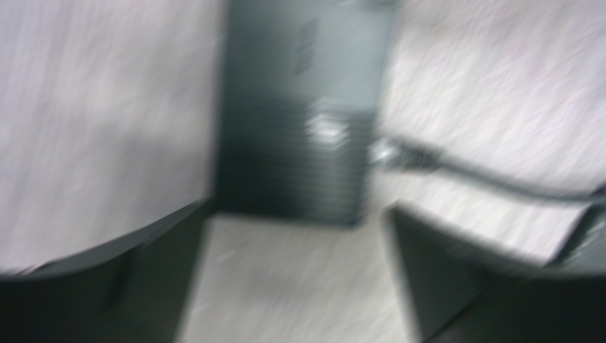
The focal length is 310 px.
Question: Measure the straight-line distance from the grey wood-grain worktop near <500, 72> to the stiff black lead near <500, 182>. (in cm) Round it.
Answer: 6 cm

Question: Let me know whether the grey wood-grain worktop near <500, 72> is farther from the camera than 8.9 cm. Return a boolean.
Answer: true

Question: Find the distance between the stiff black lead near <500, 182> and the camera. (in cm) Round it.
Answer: 16 cm

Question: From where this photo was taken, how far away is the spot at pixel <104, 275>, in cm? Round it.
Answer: 7 cm

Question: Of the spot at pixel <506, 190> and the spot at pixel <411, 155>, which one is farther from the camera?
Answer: the spot at pixel <506, 190>

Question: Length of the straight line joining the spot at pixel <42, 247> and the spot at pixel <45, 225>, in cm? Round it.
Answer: 1 cm

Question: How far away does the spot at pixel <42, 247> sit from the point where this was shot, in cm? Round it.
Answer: 15 cm

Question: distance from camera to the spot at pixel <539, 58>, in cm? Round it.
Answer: 15 cm

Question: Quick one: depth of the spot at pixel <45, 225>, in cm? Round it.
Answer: 15 cm

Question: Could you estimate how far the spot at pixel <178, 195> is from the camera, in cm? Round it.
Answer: 15 cm

